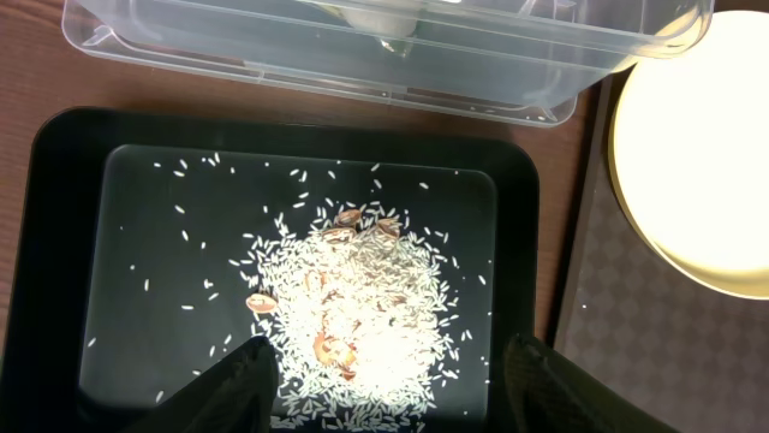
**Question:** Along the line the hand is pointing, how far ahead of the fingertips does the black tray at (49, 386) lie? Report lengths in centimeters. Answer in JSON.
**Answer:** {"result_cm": 8.0}

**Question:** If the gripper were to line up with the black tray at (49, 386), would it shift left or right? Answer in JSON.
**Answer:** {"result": "left"}

